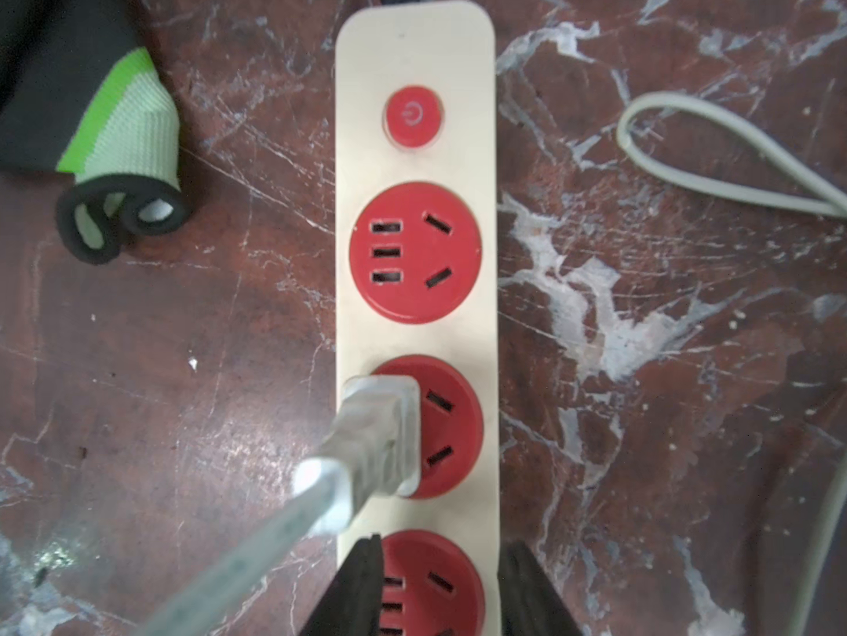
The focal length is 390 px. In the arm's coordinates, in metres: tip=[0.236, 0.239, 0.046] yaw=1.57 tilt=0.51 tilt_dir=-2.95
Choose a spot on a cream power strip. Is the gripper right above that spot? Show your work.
Cream power strip: pixel (415, 53)
Spot straight below the gripper: (443, 535)
Offset right in the image: about -0.008 m
Offset up in the image: about 0.124 m
Image right, in the arm's axes = (cos(yaw), sin(yaw)) = (cos(1.57), sin(1.57)) = (0.001, 1.000)
Image up, in the arm's axes = (-sin(yaw), cos(yaw)) = (-1.000, 0.001)
Move = offset right * image right + offset up * image up = -0.008 * (0.001, 1.000) + 0.124 * (-1.000, 0.001) = (-0.124, -0.008) m
Goal = tip + move = (0.236, 0.239) + (-0.124, -0.008) = (0.112, 0.231) m
Distance to move = sqrt((-0.124)^2 + (-0.008)^2) = 0.124 m
Lined up (within 0.02 m)? 0.124 >= 0.02, so no
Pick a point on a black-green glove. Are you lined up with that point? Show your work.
Black-green glove: pixel (75, 101)
Spot straight below the gripper: (443, 535)
Offset right in the image: about -0.133 m
Offset up in the image: about 0.127 m
Image right, in the arm's axes = (cos(yaw), sin(yaw)) = (cos(1.57), sin(1.57)) = (0.001, 1.000)
Image up, in the arm's axes = (-sin(yaw), cos(yaw)) = (-1.000, 0.001)
Move = offset right * image right + offset up * image up = -0.133 * (0.001, 1.000) + 0.127 * (-1.000, 0.001) = (-0.127, -0.133) m
Goal = tip + move = (0.236, 0.239) + (-0.127, -0.133) = (0.109, 0.106) m
Distance to move = sqrt((-0.127)^2 + (-0.133)^2) = 0.184 m
Lined up (within 0.02 m)? 0.184 >= 0.02, so no
